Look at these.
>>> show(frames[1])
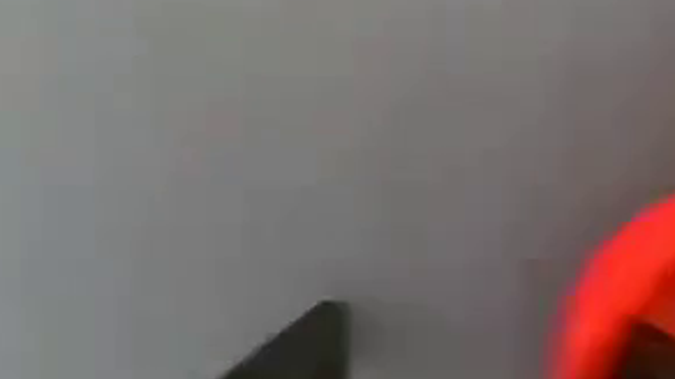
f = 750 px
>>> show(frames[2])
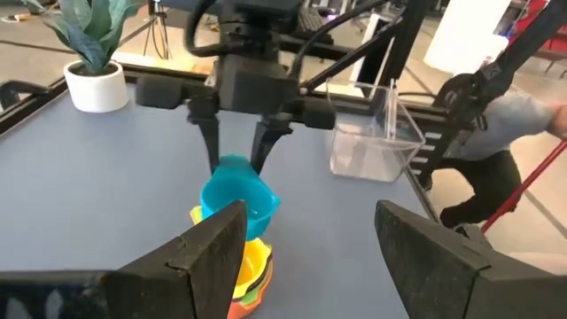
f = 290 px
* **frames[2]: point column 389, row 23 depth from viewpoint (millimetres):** 620
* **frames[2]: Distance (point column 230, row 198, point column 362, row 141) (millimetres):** 270
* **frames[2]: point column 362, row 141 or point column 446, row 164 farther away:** point column 446, row 164
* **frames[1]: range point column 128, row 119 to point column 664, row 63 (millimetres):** 80
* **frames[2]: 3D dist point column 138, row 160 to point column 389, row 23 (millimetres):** 574
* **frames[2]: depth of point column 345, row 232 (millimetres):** 419
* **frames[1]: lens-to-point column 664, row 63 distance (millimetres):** 113
